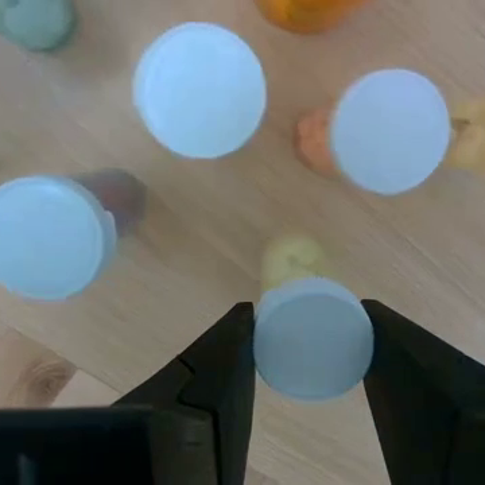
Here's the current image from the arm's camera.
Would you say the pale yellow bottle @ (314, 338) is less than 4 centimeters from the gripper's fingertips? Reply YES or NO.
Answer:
YES
